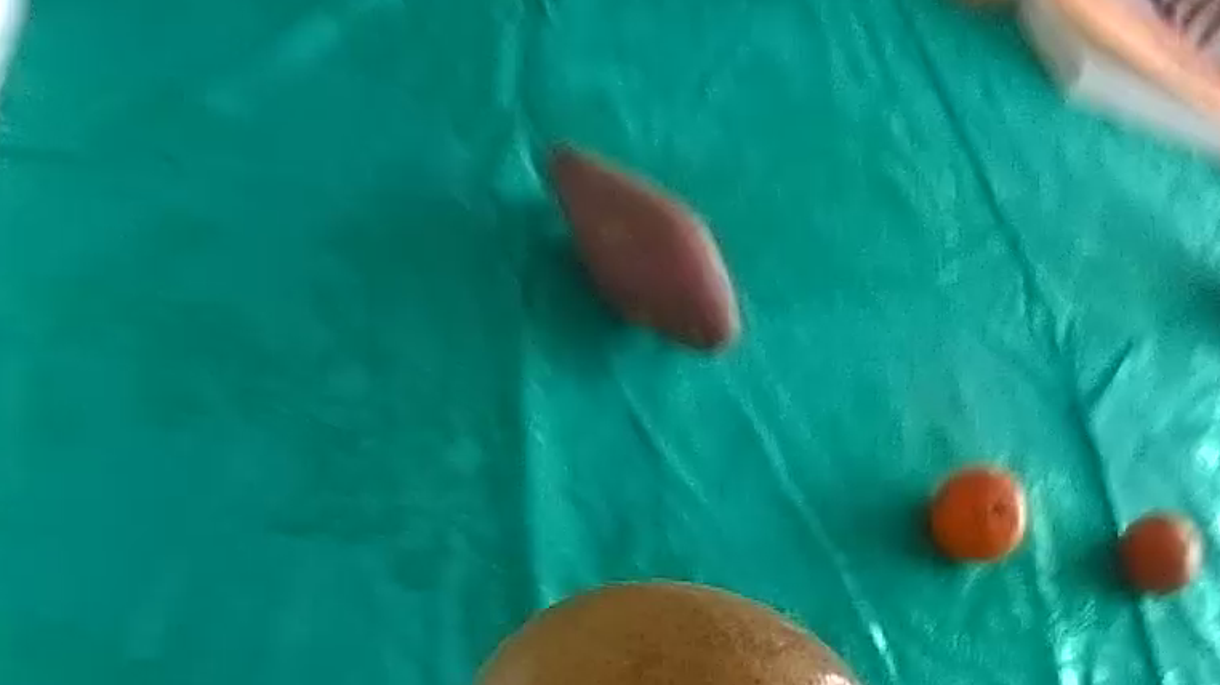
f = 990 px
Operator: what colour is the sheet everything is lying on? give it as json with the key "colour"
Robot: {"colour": "green"}
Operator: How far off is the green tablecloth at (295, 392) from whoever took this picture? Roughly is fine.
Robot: Approx. 10 inches
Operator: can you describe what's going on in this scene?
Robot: a few pieces of produce are spread out on a shiny, wrinkled sheet, with a tapered reddish-purple one near the middle and two small round ones at the lower right. a big rounded brownish thing pokes in at the bottom edge, and something pale and blurry is in the top right corner.
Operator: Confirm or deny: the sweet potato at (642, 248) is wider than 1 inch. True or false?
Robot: True
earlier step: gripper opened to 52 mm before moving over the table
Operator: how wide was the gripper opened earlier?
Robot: 52 mm
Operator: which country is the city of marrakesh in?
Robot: marrakesh is in morocco.
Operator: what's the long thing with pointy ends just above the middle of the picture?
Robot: looks like a sweet potato
